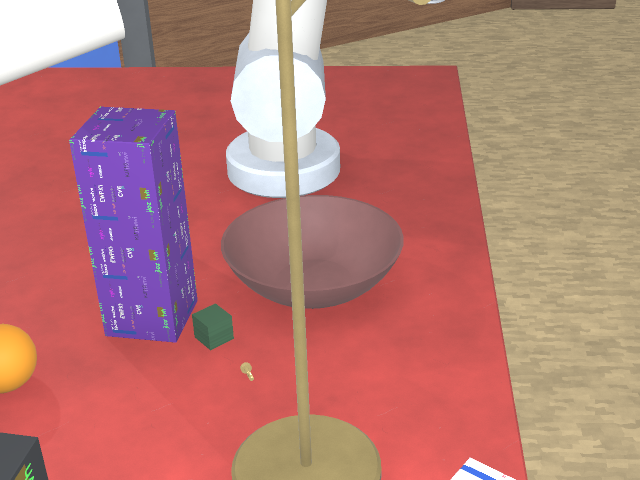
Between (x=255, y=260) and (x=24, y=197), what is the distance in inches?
13.33

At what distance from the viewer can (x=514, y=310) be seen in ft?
6.665

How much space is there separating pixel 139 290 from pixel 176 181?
10.4cm

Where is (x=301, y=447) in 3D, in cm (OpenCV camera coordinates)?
(-1.4, 15.6, 71.6)

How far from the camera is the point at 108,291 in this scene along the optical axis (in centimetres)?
86.6

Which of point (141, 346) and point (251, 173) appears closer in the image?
point (141, 346)

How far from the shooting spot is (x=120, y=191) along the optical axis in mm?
807

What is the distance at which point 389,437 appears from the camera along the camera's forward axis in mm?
770

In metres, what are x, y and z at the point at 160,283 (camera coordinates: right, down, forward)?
(-0.143, 0.039, 0.851)

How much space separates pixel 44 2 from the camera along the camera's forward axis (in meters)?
0.528

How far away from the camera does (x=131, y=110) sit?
2.741 ft

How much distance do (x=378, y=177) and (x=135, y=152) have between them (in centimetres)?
43.1

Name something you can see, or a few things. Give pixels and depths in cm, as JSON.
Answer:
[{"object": "bowl", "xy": [328, 249], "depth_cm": 100.0}, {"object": "box", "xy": [136, 221], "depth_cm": 82.0}]

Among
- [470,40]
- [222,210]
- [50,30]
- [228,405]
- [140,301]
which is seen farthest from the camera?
[470,40]

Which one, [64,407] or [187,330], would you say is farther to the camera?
[187,330]

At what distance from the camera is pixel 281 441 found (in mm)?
749

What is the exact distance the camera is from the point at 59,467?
0.751 meters

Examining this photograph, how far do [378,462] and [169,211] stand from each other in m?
0.286
